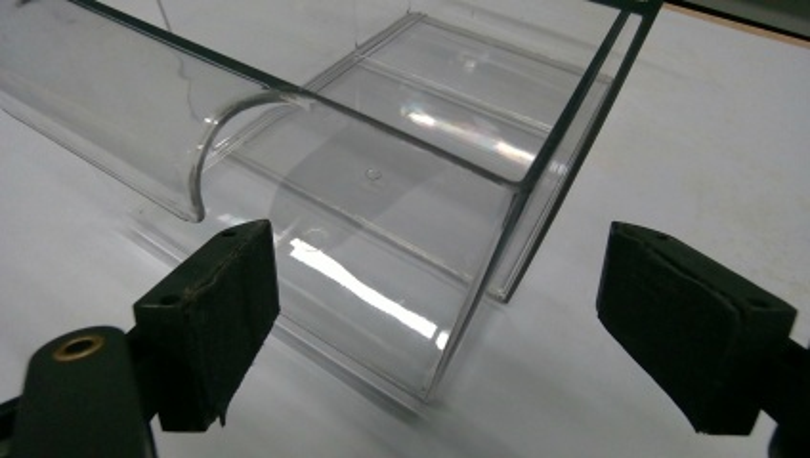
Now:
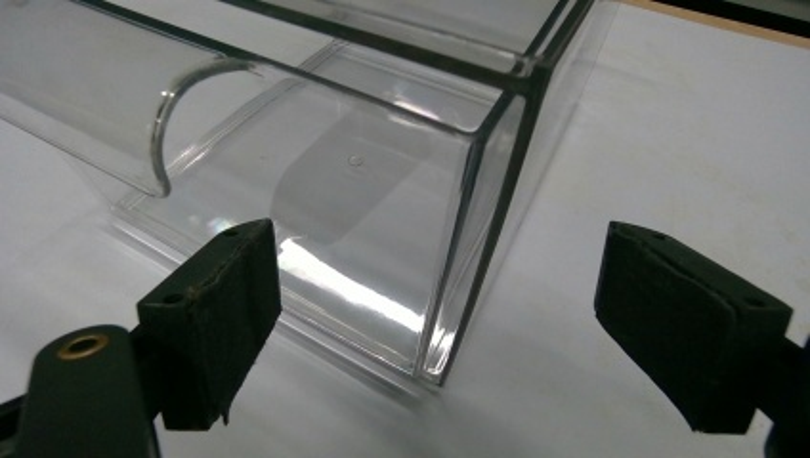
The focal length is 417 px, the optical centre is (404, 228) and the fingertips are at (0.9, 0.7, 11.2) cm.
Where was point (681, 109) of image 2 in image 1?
[710, 100]
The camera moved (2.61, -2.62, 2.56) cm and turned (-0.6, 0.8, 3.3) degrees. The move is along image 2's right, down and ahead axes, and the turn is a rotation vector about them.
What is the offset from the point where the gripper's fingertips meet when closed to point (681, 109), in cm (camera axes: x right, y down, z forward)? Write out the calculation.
Match in image 1: (710, 100)
Lens distortion: small
Corrected for the turn = (710, 100) rotated by (0.6, -0.8, -3.3) degrees = (694, 79)
Disparity in y = 79 - 109 = -30 px
Pixels from centre = 79 - 228 = -149 px
Depth = (focal length * move down - pixels from centre * move ahead) / disparity = (417 * (-2.62) - (-149) * 2.56) / (-30) = (-1092.54 - (-381.44)) / (-30) = -711.1 / (-30) = 23.7 cm
Right of the camera = (x - centre x) * depth / focal length = (681 - 404) * 23.7 / 417 = 15.7 cm
Down from the camera = (y - centre y) * depth / focal length = (109 - 228) * 23.7 / 417 = -6.8 cm
From the fingertips = (right, down, depth) - fingertips = (15.7, -6.8, 23.7) - (0.9, 0.7, 11.2) = (14.8, -7.5, 12.5) cm
Would closing now pinch that exact spot? no
